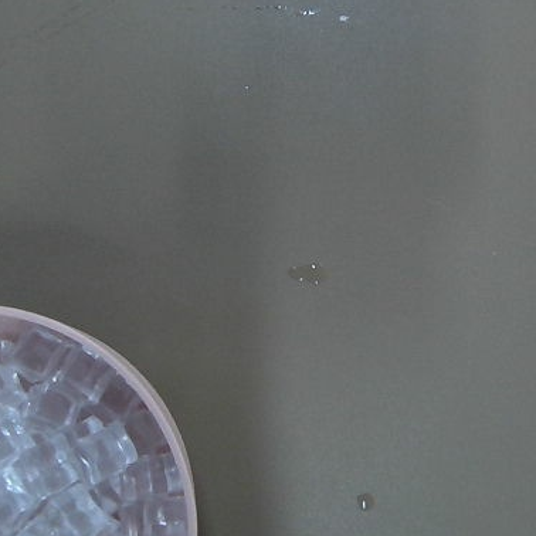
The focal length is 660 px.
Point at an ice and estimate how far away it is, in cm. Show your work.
Position in the image: (105, 453)
Edge pixels: (82, 463), (130, 442)
Size in the image = √((130 − 82)² + (463 − 442)²) = 52 px
True size ≈ 2.5 cm
Depth = focal length × true size / size in the image = 660 × 2.5 / 52 = 31.7 cm
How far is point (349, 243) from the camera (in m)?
0.383
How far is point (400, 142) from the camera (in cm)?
38.6
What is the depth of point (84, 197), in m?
0.386
